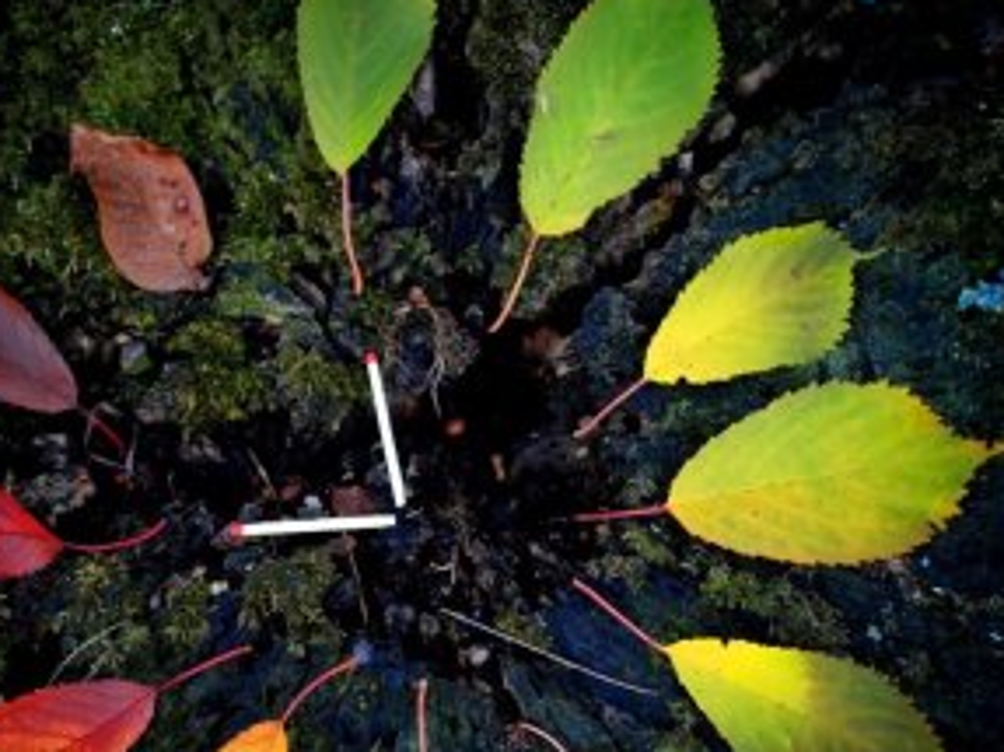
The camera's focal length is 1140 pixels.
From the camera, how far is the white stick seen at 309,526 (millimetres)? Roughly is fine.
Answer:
329
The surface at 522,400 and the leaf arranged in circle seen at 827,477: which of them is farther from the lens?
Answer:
surface at 522,400
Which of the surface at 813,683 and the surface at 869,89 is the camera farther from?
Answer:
surface at 869,89
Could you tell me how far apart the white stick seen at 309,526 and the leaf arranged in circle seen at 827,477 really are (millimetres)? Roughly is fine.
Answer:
143
